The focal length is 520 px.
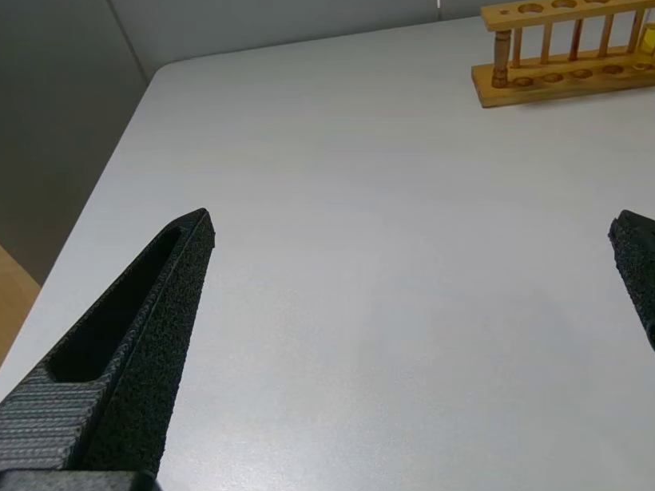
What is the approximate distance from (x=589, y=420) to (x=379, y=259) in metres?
0.174

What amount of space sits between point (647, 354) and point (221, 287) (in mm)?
292

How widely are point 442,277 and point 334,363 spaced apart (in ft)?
0.319

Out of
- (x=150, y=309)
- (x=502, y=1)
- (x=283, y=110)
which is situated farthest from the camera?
(x=502, y=1)

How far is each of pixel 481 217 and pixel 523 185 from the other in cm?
4.9

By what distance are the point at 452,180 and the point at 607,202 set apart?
0.397ft

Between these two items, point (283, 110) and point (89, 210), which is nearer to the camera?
point (89, 210)

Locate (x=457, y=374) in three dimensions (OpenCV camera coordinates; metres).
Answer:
(0.079, 0.078, 0.308)

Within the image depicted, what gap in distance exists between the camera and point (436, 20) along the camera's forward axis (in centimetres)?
66.3

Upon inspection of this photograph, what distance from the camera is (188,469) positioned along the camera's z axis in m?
0.305

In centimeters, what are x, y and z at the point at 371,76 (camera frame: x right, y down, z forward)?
(5.0, -18.6, 56.2)

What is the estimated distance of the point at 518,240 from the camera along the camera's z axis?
1.202 feet

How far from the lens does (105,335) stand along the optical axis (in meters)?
0.088

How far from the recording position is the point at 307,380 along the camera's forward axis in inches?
12.88

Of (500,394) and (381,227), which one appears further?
(381,227)

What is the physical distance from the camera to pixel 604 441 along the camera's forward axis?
0.264m

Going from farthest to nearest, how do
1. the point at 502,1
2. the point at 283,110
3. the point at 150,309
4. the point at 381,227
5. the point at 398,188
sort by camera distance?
the point at 502,1
the point at 283,110
the point at 398,188
the point at 381,227
the point at 150,309

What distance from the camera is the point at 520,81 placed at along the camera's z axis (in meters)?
0.485

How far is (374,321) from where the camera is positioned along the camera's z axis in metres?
0.347

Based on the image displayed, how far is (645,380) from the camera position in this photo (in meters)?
0.280

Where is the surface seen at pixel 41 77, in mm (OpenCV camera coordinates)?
(-397, -236, 749)

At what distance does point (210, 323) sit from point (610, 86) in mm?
416

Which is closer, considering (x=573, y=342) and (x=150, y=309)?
(x=150, y=309)
